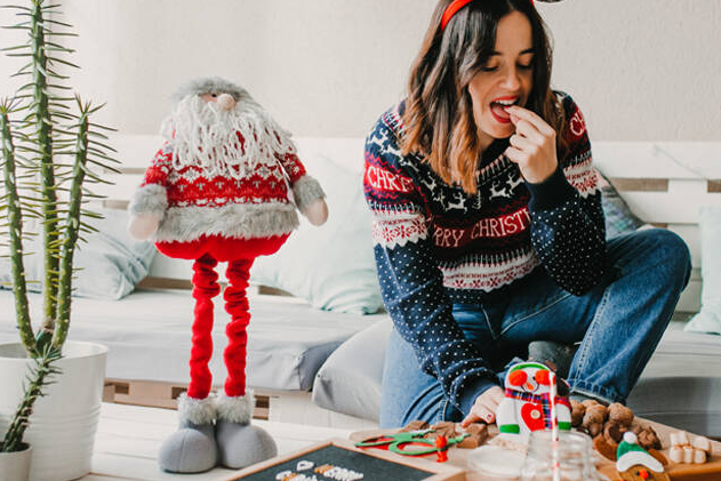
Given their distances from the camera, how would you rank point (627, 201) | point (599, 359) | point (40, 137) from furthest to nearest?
point (627, 201) → point (599, 359) → point (40, 137)

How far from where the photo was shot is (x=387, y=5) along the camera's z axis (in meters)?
2.28

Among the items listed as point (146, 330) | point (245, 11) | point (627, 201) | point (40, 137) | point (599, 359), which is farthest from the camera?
point (245, 11)

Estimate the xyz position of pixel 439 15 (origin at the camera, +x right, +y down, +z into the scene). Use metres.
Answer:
(0.11, -0.32, 1.14)

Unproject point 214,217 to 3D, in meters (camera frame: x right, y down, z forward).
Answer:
(-0.16, -0.03, 0.89)

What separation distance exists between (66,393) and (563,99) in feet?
2.75

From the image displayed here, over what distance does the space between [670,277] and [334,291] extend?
0.92 metres

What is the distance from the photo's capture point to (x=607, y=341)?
3.68 ft

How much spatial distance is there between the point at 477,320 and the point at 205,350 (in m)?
0.50

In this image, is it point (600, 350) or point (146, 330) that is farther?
point (146, 330)

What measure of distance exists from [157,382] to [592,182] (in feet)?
2.98

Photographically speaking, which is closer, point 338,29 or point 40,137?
point 40,137

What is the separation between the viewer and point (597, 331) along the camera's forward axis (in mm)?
1138

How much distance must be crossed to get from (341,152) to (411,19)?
1.42 ft

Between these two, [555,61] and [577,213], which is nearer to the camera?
[577,213]

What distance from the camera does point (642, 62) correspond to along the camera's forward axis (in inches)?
82.2

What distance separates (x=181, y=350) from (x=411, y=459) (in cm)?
90

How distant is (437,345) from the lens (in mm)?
1100

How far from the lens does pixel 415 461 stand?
0.75m

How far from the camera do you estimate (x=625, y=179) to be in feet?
6.93

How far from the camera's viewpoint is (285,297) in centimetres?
220

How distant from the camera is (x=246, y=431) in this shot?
0.89 metres

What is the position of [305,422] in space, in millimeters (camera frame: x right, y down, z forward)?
(-104, 345, 1536)
